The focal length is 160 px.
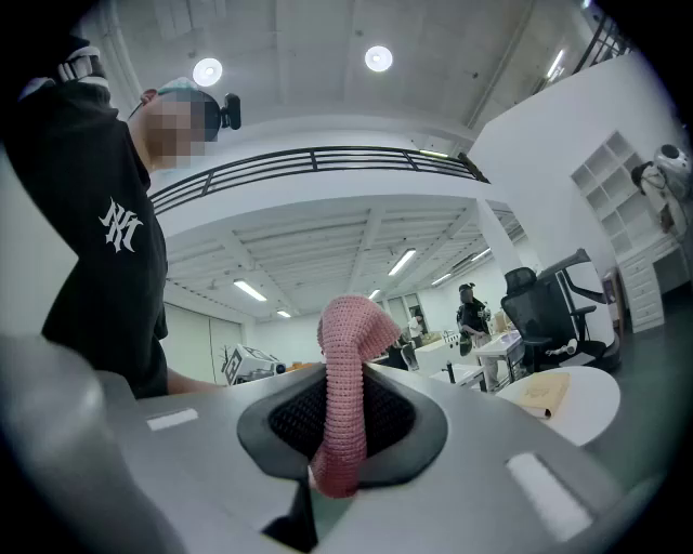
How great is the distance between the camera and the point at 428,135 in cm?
341.4

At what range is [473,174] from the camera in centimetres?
255.6

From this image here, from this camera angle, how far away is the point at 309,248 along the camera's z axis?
2622 mm

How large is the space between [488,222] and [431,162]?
1537 mm

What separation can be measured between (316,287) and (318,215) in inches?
98.15

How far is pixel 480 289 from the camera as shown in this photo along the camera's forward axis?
5085 mm

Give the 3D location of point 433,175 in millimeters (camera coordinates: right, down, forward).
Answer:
(1243, -1490, 2010)

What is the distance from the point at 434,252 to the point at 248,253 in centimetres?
393.7

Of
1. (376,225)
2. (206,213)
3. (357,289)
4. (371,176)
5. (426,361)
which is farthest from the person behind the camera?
(357,289)

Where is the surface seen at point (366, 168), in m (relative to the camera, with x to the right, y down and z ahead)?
(0.257, -1.581, 2.101)

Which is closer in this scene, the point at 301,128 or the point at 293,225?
the point at 293,225

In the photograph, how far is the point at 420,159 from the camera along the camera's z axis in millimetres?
2439

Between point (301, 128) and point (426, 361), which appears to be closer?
point (301, 128)

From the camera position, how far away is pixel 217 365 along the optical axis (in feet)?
10.046

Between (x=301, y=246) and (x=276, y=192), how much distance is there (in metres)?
1.065

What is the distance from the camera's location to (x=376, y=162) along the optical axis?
219.9cm

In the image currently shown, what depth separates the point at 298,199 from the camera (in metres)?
1.516

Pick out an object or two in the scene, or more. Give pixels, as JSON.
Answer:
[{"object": "cloth", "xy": [348, 391]}, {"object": "book", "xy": [547, 391]}]
